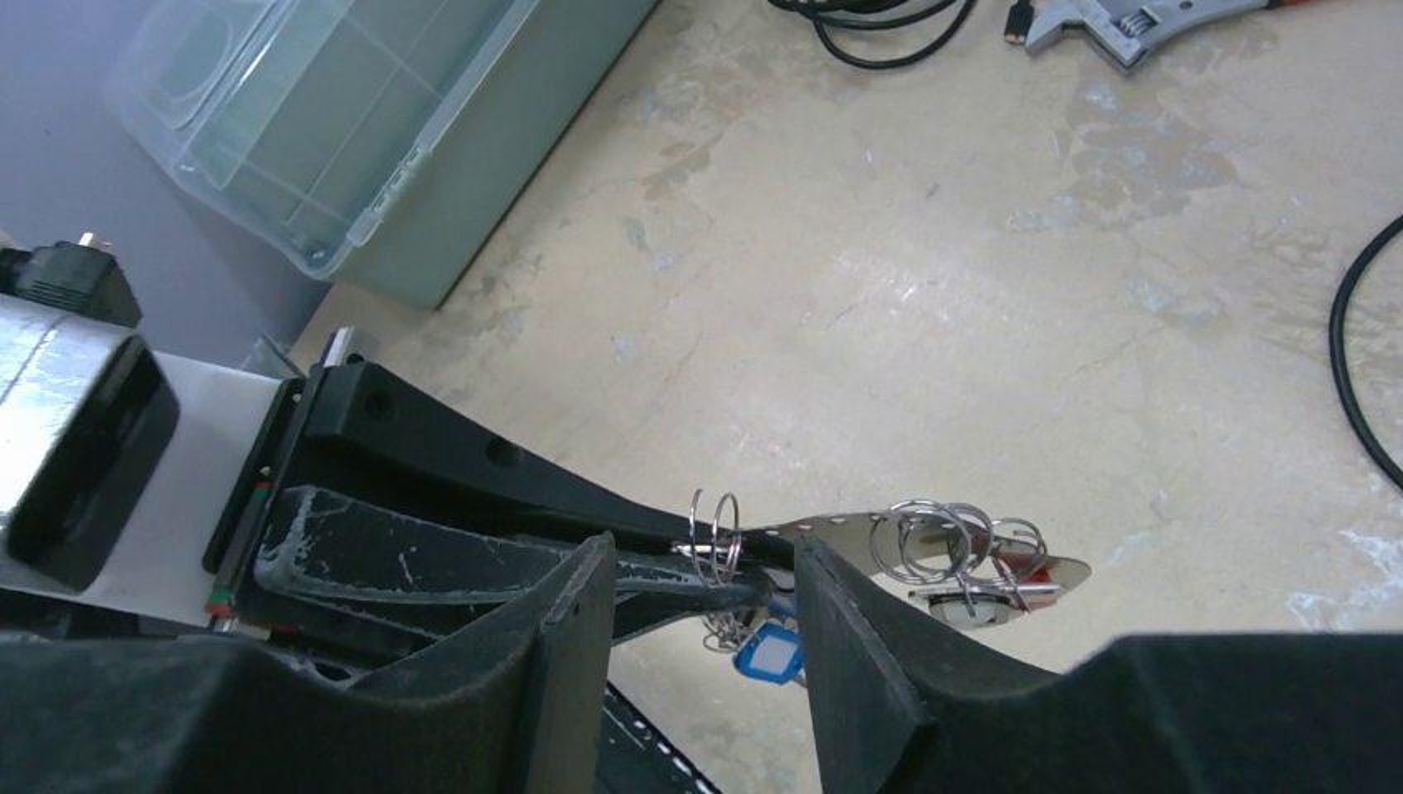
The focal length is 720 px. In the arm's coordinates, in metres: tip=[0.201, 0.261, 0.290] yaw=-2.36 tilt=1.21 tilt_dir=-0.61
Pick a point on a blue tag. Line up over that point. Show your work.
Blue tag: at (766, 644)
Where the gripper would land: (926, 617)
Offset right in the picture ~ -0.018 m
Offset up in the picture ~ -0.020 m
Picture right, in the arm's axes = (cos(yaw), sin(yaw)) = (cos(-2.36), sin(-2.36)) = (-0.710, -0.704)
Picture up, in the arm's axes = (-sin(yaw), cos(yaw)) = (0.704, -0.710)
Move = offset right * picture right + offset up * picture up = -0.018 * (-0.710, -0.704) + (-0.020) * (0.704, -0.710) = (-0.001, 0.027) m
Goal = tip + move = (0.201, 0.261) + (-0.001, 0.027) = (0.200, 0.288) m
Length of the move = sqrt((-0.001)**2 + 0.027**2) = 0.027 m
Lined up before the move (within 0.02 m)? 0.027 >= 0.02, so no
